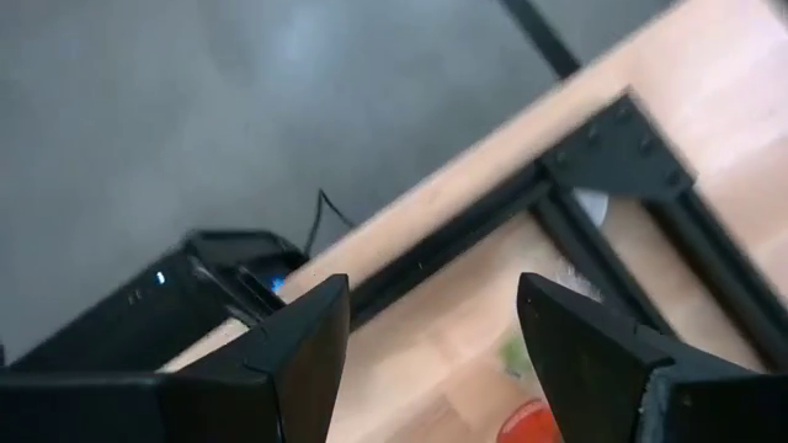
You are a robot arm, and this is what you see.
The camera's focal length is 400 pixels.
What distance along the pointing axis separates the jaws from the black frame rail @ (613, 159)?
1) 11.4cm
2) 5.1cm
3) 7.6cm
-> 1) 11.4cm
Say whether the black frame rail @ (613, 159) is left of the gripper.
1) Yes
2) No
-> 2) No
